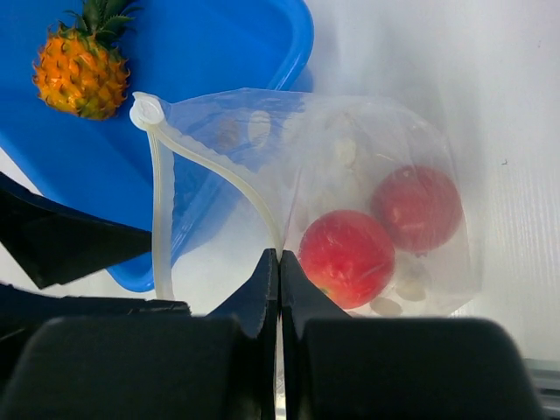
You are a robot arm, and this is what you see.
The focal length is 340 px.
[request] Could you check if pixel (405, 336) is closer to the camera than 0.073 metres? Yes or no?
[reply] yes
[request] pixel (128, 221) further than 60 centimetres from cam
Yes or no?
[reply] no
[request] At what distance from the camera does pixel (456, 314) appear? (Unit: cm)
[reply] roughly 33.8 centimetres
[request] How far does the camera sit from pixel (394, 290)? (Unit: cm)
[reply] roughly 34.1 centimetres
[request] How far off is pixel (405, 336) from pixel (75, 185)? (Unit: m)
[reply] roughly 0.447 metres
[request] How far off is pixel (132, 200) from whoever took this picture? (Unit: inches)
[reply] roughly 17.0 inches
